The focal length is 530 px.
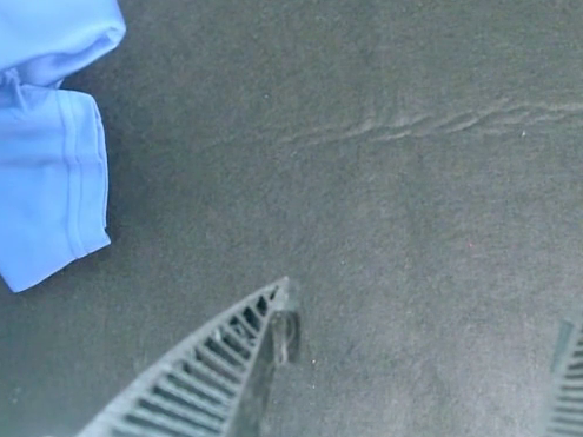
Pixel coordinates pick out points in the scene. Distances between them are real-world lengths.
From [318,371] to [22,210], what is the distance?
0.554 feet

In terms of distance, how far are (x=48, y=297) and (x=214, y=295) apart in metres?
0.09

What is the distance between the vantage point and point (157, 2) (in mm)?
312

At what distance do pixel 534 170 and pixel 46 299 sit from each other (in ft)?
0.91

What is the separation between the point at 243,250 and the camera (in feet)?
0.96

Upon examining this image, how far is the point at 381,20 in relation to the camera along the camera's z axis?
308 millimetres

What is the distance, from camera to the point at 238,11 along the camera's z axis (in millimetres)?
310

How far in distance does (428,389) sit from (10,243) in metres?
0.23

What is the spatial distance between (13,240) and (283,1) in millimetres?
193

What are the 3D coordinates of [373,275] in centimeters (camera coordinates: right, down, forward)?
(4.5, 3.1, 28.9)

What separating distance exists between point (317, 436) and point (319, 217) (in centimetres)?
11.6

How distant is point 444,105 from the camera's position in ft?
0.99

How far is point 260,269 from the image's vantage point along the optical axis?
11.46 inches

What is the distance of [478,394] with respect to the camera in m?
0.28

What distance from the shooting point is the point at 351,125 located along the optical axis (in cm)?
30.0

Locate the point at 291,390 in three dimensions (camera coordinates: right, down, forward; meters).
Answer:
(0.000, 0.091, 0.283)

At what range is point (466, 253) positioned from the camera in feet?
0.95

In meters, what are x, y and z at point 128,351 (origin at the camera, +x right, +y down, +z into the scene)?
(-0.085, 0.070, 0.287)
